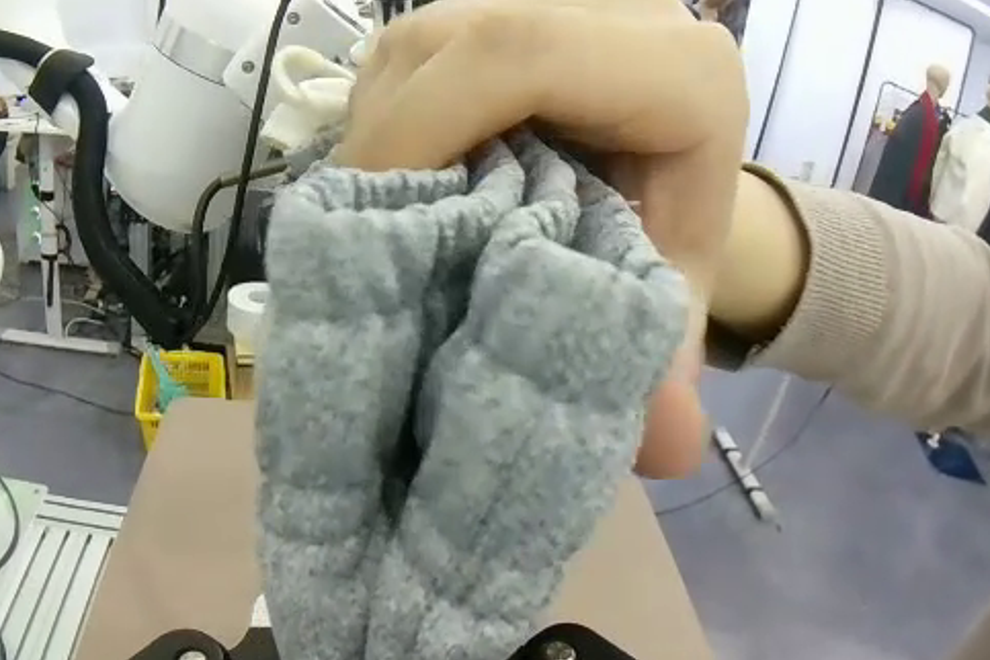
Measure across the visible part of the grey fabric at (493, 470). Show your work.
Physical span ≈ 3.9 cm
Opposite edges: (263, 470), (628, 470)
Span in pixels = 628 - 263 = 365 px
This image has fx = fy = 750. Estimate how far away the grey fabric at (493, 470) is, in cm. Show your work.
Depth = focal length × physical span / span in pixels = 750 × 3.9 / 365 = 8.0 cm
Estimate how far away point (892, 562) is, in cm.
200.9
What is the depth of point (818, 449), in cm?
256.8
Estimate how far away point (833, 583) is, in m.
1.923
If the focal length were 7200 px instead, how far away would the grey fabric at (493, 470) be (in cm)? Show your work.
Depth = focal length × physical span / span in pixels = 7200 × 3.9 / 365 = 76.9 cm
